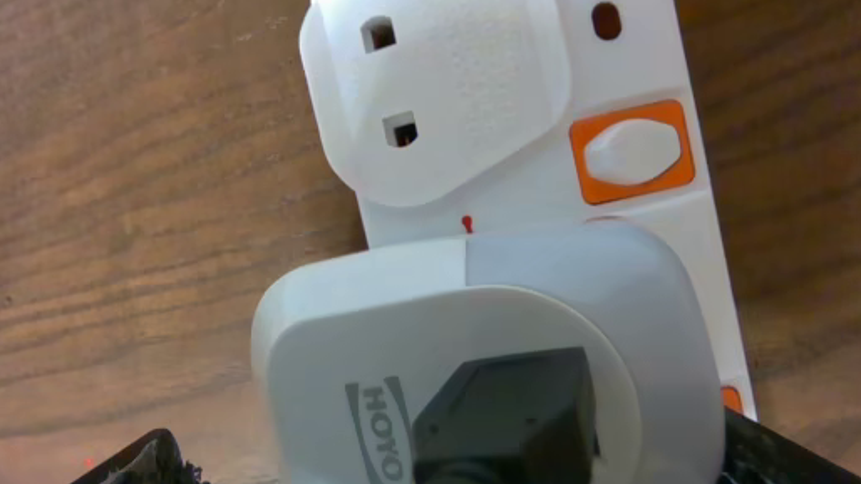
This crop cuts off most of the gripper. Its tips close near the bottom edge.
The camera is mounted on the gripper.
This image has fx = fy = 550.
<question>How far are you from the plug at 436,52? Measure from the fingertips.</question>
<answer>About 2.9 inches.</answer>
